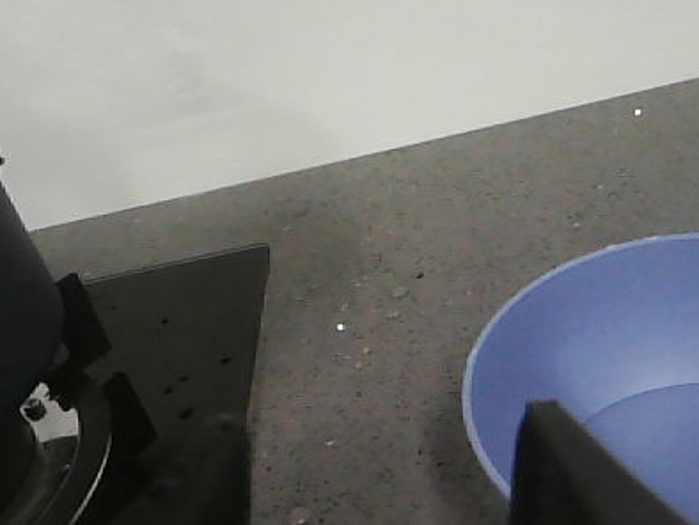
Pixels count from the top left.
closer: pixel 149,261 or pixel 401,426 - pixel 401,426
nearer the camera, pixel 444,197 or pixel 187,394 - pixel 187,394
pixel 188,506 to pixel 455,45 dist - 54.0 centimeters
sensor-to-pixel 47,94 distance - 59.2 centimeters
pixel 455,45 depth estimate - 59.2 centimeters
pixel 444,197 / pixel 401,426 distance - 19.6 centimeters
distance from camera to pixel 188,506 - 8.9 centimeters
pixel 47,94 to pixel 187,394 dist - 26.7 centimeters
